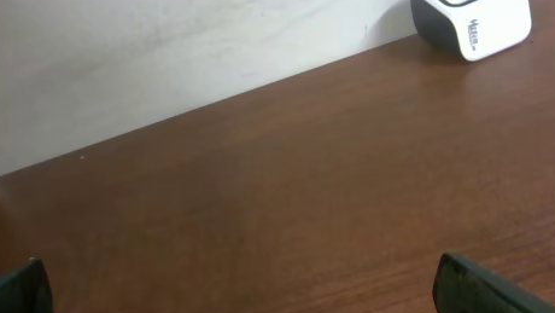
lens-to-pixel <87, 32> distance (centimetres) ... 57
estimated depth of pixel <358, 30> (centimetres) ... 59
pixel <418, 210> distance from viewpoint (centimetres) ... 32
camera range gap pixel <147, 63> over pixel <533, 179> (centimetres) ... 28
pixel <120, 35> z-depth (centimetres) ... 57
